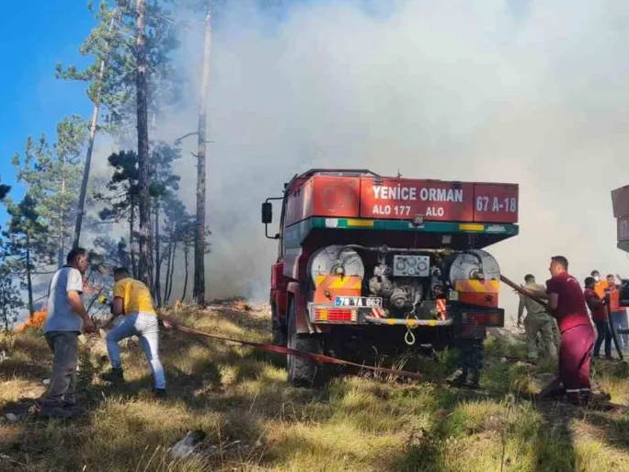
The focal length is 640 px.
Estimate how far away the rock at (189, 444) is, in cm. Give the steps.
Edge pixels: (172, 458), (203, 430)
Physical span ~ 32.1 cm
Span in the image = sqrt((203 - 172)**2 + (458 - 430)**2) = 42 px
Depth = focal length * physical span / span in the image = 640 * 32.1 / 42 = 489.1 cm
